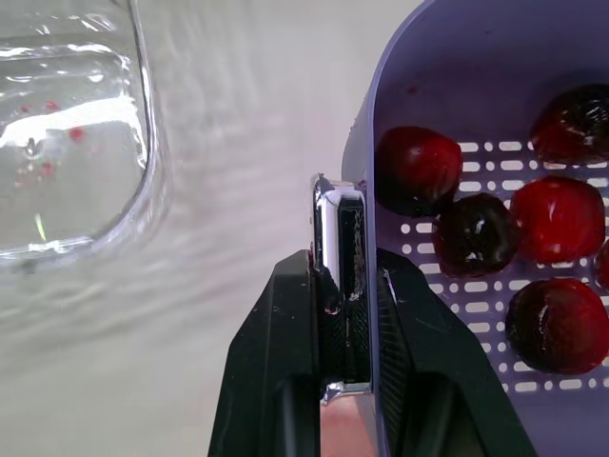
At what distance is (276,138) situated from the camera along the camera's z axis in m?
0.213

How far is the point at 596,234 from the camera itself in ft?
0.391

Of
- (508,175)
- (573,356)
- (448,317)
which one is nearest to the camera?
(448,317)

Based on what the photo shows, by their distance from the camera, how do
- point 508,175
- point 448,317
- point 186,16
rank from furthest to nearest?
1. point 186,16
2. point 508,175
3. point 448,317

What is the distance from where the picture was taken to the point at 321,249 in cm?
7.5

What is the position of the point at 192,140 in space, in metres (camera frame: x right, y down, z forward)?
(-0.063, -0.049, 0.205)

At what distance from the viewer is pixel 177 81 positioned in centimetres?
20.7

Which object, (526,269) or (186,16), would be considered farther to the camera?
(186,16)

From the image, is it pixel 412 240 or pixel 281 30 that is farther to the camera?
pixel 281 30

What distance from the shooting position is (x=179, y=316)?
7.65 inches

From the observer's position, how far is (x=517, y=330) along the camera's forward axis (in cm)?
12.1

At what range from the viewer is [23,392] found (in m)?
0.178

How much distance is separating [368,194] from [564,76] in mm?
88

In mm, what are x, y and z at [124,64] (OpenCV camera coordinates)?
(-102, -93, 206)

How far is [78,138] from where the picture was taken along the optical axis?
0.196m

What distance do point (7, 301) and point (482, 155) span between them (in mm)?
223

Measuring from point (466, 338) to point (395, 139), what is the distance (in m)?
0.065

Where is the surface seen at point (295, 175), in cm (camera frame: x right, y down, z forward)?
(-0.7, -3.1, 21.3)

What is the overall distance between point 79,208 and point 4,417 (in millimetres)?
105

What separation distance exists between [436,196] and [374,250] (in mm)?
48

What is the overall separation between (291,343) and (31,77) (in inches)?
8.76

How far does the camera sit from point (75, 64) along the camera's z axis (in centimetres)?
20.1
